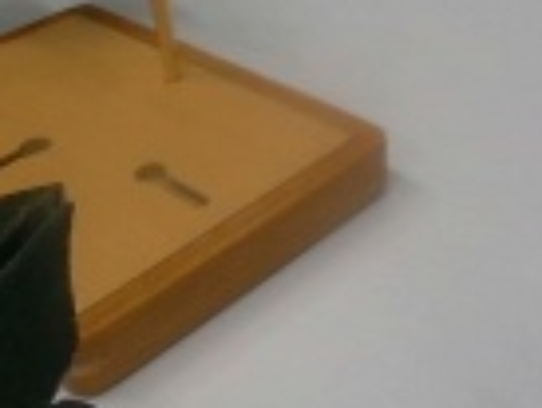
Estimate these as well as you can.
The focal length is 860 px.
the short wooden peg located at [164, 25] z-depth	30.5 centimetres
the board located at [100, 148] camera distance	27.4 centimetres
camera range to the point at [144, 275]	22.2 centimetres
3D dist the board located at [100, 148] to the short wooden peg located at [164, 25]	5.7 centimetres
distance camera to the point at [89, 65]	32.1 centimetres
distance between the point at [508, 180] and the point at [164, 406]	13.3 centimetres
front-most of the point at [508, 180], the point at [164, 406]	the point at [164, 406]
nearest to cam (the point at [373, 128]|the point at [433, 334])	the point at [433, 334]
